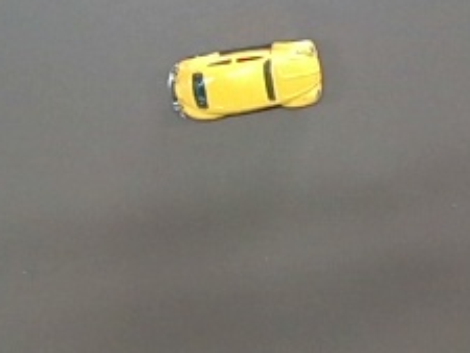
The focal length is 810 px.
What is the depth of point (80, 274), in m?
0.633
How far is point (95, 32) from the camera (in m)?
0.591
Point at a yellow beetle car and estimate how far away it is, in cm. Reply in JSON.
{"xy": [239, 82], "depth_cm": 57.0}
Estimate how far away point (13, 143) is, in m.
0.608
